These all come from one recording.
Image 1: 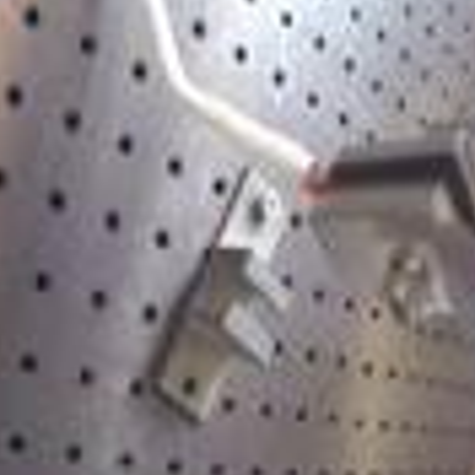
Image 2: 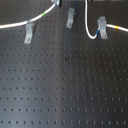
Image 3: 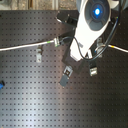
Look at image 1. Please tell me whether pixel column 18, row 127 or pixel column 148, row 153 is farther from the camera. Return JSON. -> {"answer": "pixel column 148, row 153"}
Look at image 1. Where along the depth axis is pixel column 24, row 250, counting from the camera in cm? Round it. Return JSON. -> {"answer_cm": 20}
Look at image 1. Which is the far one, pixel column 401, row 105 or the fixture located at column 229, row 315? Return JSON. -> {"answer": "pixel column 401, row 105"}
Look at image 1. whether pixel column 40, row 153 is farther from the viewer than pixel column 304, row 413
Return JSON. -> {"answer": false}
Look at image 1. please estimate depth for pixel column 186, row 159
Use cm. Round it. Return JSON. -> {"answer_cm": 25}
